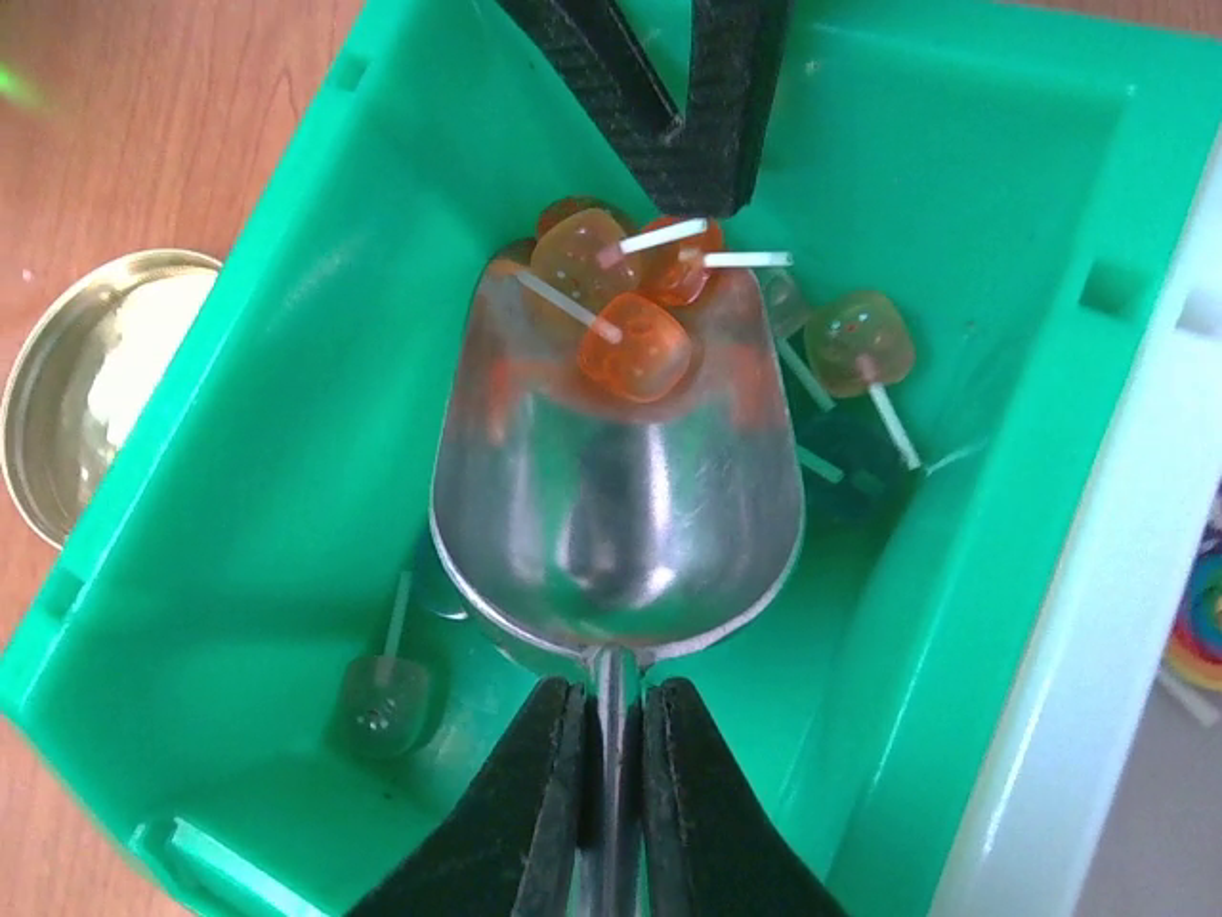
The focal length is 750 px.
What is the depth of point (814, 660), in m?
0.152
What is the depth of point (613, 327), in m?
0.109
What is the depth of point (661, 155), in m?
0.114
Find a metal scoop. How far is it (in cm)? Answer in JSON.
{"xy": [613, 530], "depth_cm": 10.0}
